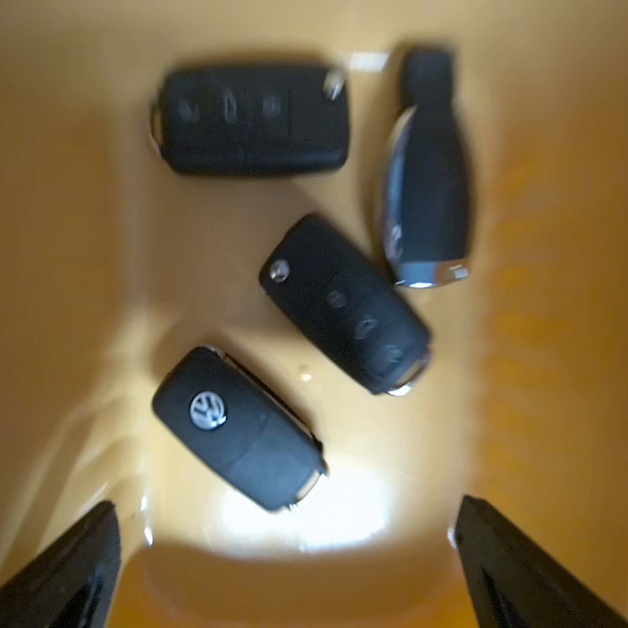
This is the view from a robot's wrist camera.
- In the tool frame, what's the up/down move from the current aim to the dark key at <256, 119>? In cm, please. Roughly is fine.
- 9 centimeters up
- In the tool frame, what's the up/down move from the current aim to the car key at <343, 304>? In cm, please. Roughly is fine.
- 3 centimeters up
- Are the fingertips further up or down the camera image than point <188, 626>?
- up
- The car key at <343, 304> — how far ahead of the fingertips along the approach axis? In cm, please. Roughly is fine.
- approximately 5 centimeters
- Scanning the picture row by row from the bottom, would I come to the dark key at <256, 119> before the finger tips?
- no
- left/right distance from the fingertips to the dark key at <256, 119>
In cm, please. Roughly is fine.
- 1 centimeter left
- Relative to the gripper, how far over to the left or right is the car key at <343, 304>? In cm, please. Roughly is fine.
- 2 centimeters right
